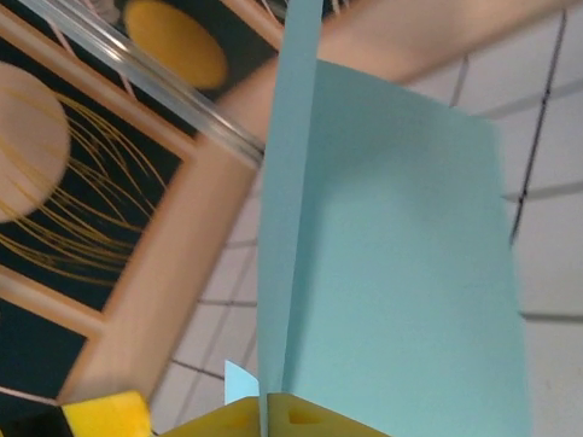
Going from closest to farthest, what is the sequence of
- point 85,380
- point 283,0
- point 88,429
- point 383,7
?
point 88,429 → point 383,7 → point 283,0 → point 85,380

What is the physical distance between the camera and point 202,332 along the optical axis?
684 mm

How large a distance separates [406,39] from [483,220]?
0.956 feet

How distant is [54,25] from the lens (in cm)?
76.3

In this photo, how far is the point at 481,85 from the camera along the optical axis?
19.51 inches

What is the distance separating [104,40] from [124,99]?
99 mm

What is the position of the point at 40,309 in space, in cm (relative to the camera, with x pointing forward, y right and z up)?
(69.1, -38.3, -13.9)

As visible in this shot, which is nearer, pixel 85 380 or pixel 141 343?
pixel 85 380

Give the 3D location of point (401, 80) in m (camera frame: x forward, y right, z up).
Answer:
(0.629, 0.138, 0.175)

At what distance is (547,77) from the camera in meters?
0.432

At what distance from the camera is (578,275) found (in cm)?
31.4

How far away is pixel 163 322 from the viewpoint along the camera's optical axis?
79.8cm

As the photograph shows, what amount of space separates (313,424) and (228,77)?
76.8 cm

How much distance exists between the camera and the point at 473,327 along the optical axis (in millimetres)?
341

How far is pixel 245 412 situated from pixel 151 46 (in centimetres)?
81.6

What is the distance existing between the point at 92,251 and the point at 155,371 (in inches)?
8.62

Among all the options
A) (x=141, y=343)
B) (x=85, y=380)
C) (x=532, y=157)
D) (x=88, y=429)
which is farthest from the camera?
(x=141, y=343)

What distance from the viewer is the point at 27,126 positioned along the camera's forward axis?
2.366 ft

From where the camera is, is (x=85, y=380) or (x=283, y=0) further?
(x=85, y=380)

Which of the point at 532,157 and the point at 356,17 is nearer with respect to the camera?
the point at 532,157

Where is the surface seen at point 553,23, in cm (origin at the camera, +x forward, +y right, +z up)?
(46.4, 23.9, 17.8)

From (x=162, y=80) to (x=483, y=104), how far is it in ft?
1.842

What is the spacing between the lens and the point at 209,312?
0.700 metres
